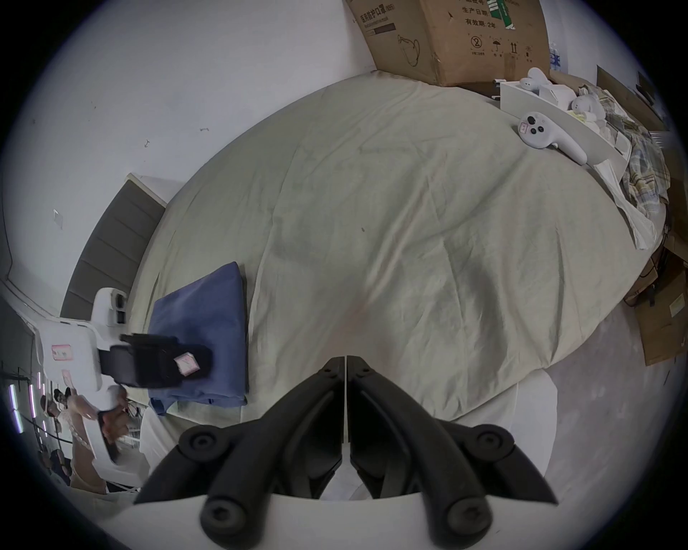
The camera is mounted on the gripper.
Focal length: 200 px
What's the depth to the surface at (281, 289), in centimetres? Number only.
22.3
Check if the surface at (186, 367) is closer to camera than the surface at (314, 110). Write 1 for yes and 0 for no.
1
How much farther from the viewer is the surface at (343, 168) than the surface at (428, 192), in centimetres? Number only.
7.6
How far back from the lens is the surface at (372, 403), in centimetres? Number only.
6.7
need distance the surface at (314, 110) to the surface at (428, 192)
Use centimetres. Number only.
56.4
